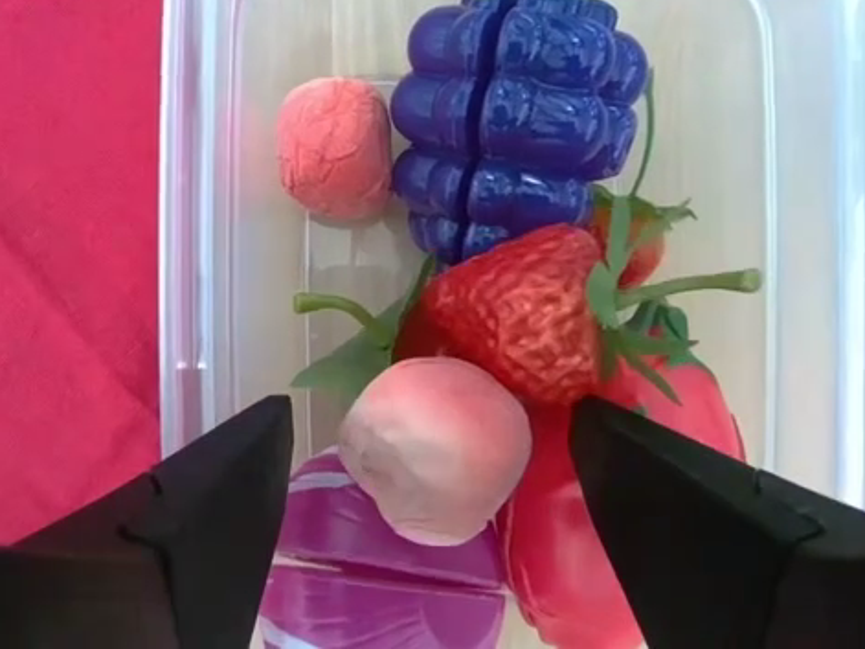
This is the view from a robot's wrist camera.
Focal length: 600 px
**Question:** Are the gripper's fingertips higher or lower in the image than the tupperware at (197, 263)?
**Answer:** lower

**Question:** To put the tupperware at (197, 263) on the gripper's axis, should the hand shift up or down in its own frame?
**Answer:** up

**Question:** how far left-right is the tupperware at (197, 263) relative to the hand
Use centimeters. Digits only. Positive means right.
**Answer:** -5

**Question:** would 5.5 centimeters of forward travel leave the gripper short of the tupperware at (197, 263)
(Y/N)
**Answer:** N

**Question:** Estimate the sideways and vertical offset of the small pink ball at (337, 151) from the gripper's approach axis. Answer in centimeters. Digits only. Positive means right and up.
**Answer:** [-2, 5]

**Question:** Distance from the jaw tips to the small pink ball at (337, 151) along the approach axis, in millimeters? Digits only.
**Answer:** 28

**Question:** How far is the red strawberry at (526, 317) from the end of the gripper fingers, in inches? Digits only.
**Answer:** 1

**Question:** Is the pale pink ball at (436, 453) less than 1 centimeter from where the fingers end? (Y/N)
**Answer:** N

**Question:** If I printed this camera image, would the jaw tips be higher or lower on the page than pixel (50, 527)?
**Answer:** higher

